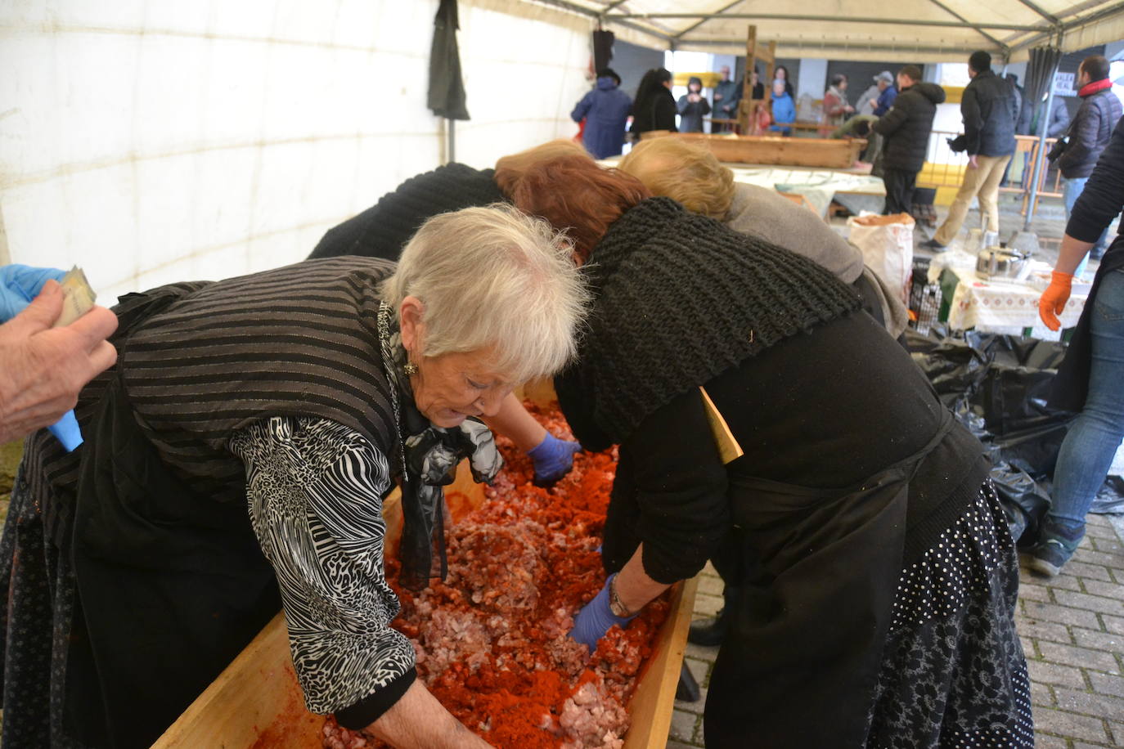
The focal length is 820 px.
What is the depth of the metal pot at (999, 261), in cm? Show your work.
Edge pixels: (976, 261), (1027, 263)
Actual span ≈ 27.9 cm
Span in the image = √((1027 − 976)² + (263 − 261)²) = 51 px
Depth = focal length × actual span / span in the image = 820 × 27.9 / 51 = 448.6 cm
